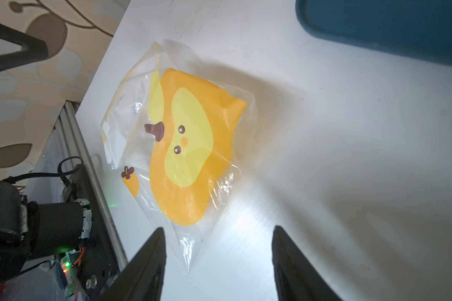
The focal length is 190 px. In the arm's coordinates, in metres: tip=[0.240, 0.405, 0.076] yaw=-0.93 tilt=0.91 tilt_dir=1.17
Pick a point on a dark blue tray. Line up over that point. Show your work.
Dark blue tray: pixel (407, 13)
Spot straight below the gripper: (260, 222)
Gap right in the picture ≈ 0.108 m
Gap up in the picture ≈ 0.124 m
Picture right, in the arm's axes = (cos(yaw), sin(yaw)) = (cos(-0.93), sin(-0.93)) = (0.598, -0.802)
Picture up, in the arm's axes = (-sin(yaw), cos(yaw)) = (0.802, 0.598)
Move = gap right × picture right + gap up × picture up = 0.108 × (0.598, -0.802) + 0.124 × (0.802, 0.598) = (0.164, -0.012) m
New position = tip + move = (0.240, 0.405) + (0.164, -0.012) = (0.404, 0.393) m
Length of the move = √(0.164² + (-0.012)²) = 0.164 m
Lined up before the move (within 0.02 m)? 0.164 ≥ 0.02, so no
